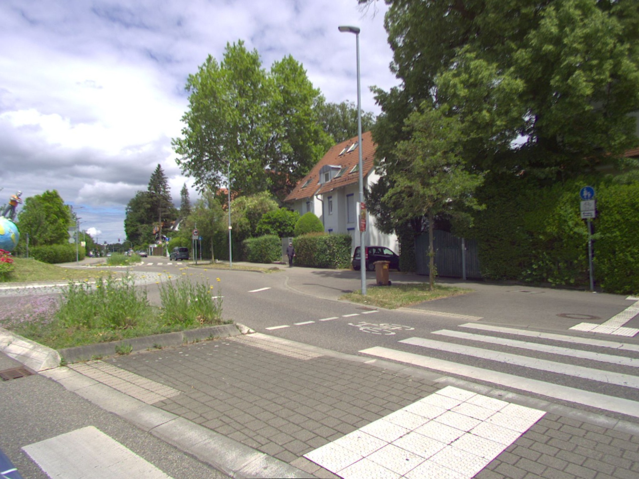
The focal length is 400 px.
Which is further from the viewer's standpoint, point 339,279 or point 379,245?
point 379,245

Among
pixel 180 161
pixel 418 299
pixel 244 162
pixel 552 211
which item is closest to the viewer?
pixel 418 299

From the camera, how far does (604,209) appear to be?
1269 cm

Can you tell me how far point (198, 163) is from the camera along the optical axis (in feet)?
149

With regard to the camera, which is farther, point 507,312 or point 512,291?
point 512,291

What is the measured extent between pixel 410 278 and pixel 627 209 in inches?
320

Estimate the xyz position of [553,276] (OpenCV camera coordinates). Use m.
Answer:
(7.92, 1.21, 14.11)

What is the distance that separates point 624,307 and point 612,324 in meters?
2.56

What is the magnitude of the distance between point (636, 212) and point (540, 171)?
3.51 meters

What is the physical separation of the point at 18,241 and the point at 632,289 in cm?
2490

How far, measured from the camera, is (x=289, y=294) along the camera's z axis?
42.4 feet

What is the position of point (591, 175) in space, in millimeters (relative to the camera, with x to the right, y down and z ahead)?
(10185, -2350, 15724)

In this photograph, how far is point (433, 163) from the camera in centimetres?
1249

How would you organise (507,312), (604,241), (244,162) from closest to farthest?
1. (507,312)
2. (604,241)
3. (244,162)

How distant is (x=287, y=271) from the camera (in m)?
25.7

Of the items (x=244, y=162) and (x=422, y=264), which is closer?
(x=422, y=264)

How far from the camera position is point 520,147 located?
16.9 m

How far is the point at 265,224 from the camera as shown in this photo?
35602 mm

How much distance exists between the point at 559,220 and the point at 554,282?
207cm

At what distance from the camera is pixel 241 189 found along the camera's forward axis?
158 ft

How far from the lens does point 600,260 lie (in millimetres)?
12707

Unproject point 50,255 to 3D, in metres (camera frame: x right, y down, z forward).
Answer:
(-29.49, 1.69, 41.72)

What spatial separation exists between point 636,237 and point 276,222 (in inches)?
1040
